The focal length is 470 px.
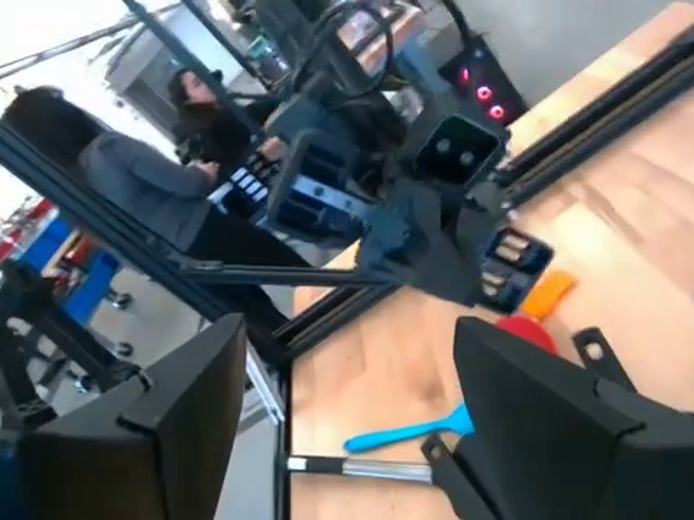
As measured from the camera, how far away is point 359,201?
0.919 feet

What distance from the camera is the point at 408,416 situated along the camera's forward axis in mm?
534

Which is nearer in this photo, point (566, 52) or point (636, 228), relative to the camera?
point (636, 228)

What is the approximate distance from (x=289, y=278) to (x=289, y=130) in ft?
1.17

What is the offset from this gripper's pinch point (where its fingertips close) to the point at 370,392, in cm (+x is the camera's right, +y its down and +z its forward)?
(2.7, 14.9, 48.8)

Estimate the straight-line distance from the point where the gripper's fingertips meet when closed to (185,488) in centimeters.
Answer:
5.2

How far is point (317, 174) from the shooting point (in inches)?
10.76

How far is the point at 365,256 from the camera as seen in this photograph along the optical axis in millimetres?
279

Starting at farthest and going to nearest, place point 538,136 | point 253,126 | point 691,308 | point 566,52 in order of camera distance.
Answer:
point 566,52
point 253,126
point 538,136
point 691,308

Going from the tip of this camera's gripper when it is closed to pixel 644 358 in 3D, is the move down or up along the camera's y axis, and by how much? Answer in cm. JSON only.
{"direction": "down", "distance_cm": 6.5}

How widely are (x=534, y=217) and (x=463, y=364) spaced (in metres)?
0.55

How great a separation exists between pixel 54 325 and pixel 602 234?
2.577 feet

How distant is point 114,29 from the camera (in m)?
4.29

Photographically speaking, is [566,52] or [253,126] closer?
[253,126]

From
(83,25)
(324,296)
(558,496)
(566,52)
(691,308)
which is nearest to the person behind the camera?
(558,496)

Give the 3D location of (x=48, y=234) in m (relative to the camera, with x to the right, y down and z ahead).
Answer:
(-2.794, -0.237, 4.160)

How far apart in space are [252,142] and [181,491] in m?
2.03

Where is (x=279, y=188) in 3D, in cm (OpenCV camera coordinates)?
(-3.8, -4.1, 26.3)

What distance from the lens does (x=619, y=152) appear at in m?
0.58

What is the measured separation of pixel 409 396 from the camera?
55.3 centimetres

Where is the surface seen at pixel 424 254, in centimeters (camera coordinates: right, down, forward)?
(4.0, -0.3, 25.3)

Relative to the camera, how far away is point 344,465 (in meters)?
0.52

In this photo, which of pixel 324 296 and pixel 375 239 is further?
pixel 324 296

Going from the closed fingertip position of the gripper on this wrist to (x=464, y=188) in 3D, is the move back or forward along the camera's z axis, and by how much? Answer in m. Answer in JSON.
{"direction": "forward", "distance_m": 0.202}

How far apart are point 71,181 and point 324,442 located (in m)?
0.47

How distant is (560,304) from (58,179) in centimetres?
60.9

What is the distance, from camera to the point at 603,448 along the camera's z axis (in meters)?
0.06
